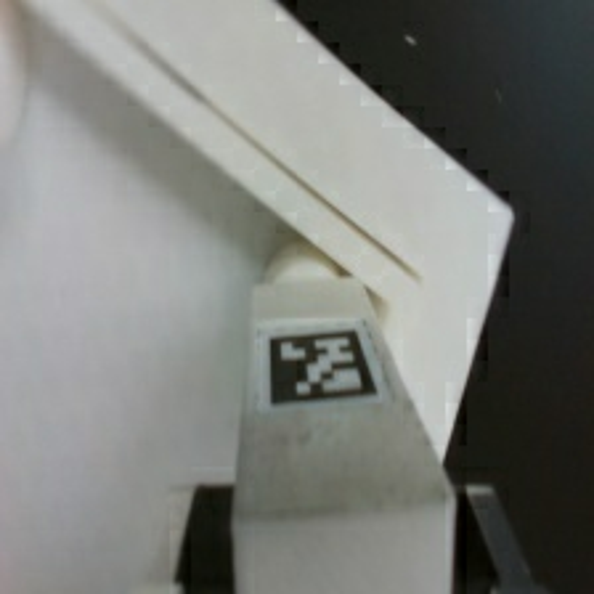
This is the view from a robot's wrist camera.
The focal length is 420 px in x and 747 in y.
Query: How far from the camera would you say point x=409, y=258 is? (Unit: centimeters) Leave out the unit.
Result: 12.0
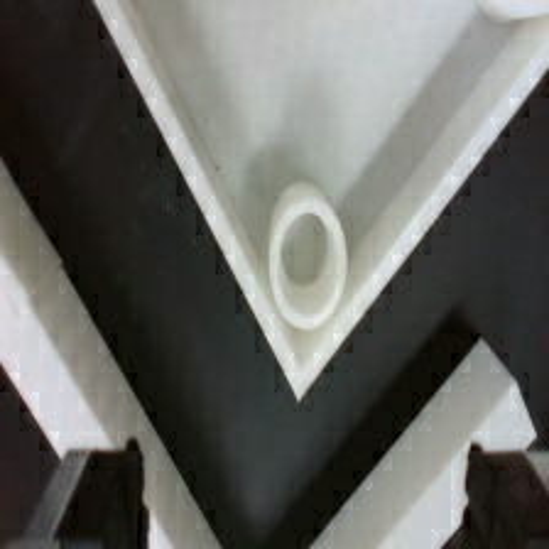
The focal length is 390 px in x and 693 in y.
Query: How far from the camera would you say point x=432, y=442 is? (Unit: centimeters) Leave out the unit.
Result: 21.6
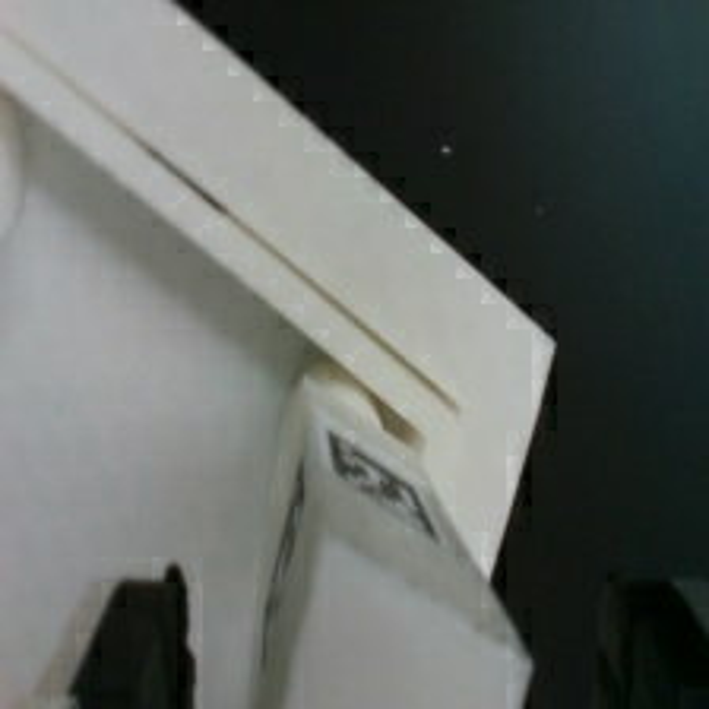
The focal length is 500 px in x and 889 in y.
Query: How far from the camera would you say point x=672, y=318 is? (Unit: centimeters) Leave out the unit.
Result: 17.2
